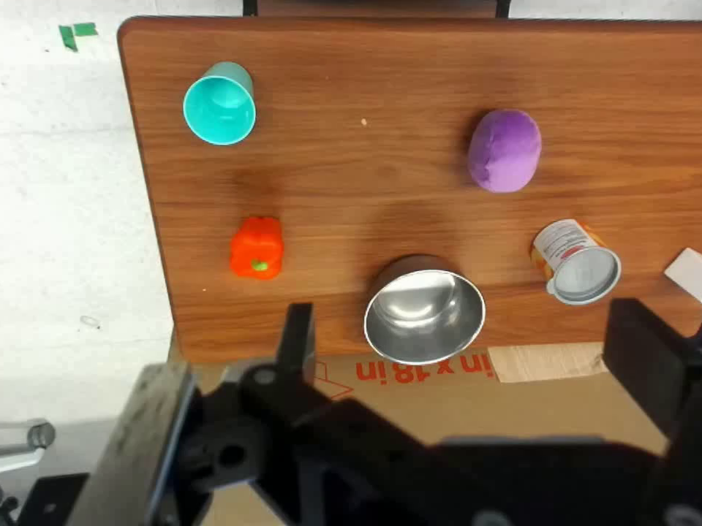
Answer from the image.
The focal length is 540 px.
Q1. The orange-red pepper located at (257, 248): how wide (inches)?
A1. I'd say 1.8 in.

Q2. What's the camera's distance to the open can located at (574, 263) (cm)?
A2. Maybe 51.5 cm.

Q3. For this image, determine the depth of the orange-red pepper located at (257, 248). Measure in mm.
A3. I'd say 460 mm.

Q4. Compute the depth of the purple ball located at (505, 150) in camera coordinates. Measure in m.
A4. About 0.409 m from the camera.

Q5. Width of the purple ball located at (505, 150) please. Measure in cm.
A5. roughly 5.7 cm

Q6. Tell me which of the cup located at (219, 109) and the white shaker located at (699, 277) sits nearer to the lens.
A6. I'd say the cup.

